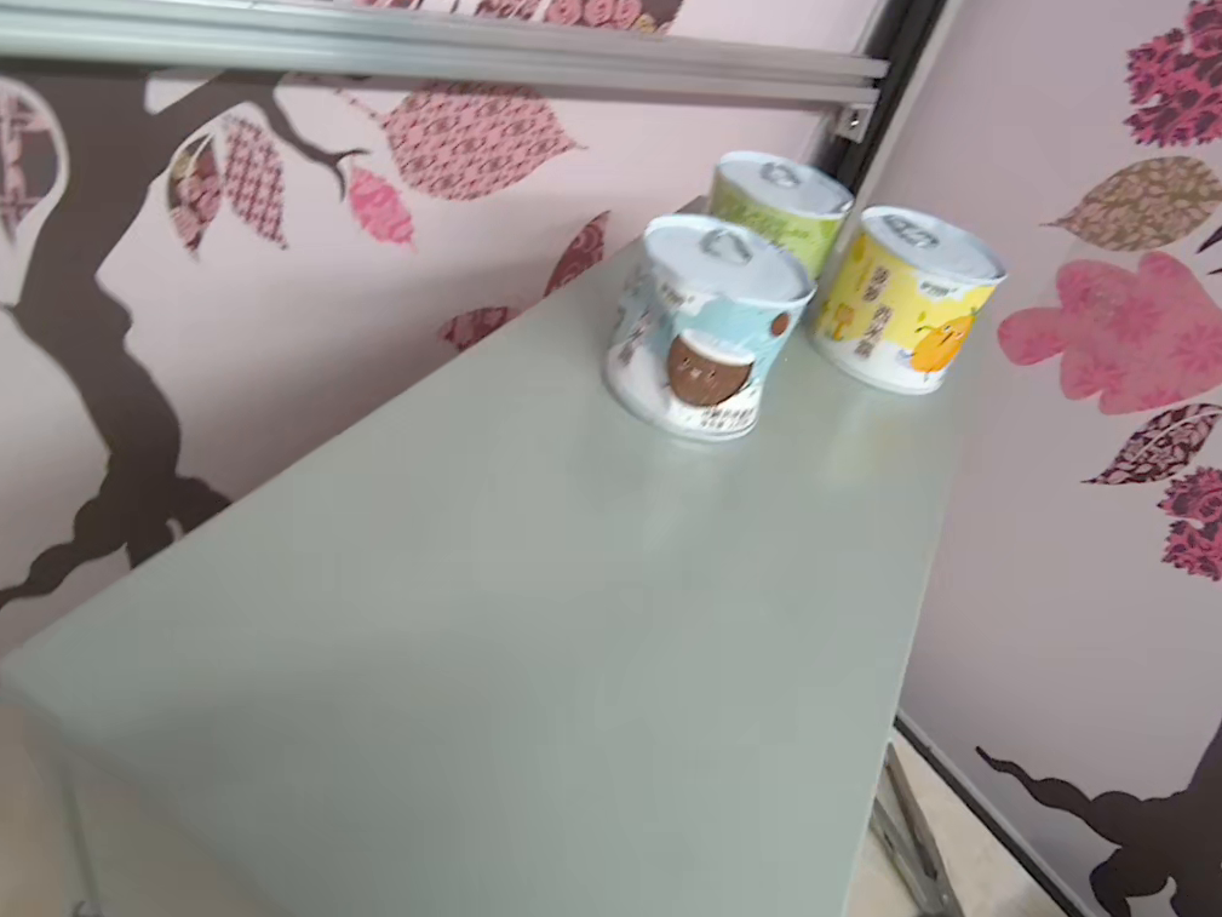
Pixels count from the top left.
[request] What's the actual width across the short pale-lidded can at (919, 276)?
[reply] Approximately 7.0cm.
